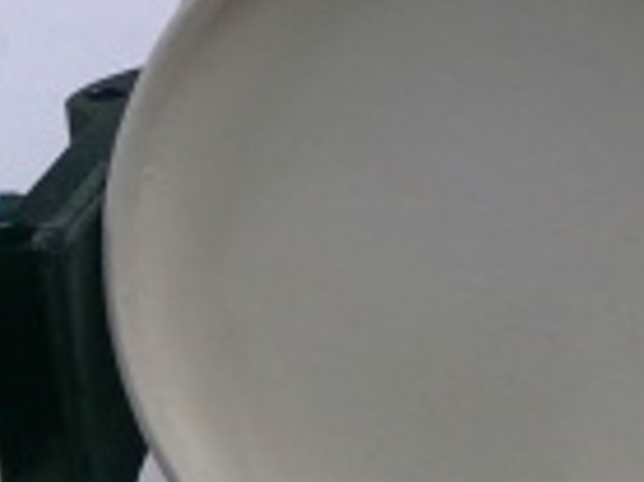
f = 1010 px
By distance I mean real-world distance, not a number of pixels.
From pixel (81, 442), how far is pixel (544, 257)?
That's roughly 4.0 centimetres.
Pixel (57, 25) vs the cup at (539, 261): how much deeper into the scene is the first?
Pixel (57, 25) sits 39.5 centimetres further back.
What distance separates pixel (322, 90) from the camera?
Maybe 8.2 centimetres.
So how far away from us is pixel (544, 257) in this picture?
I'd estimate 8.1 centimetres.
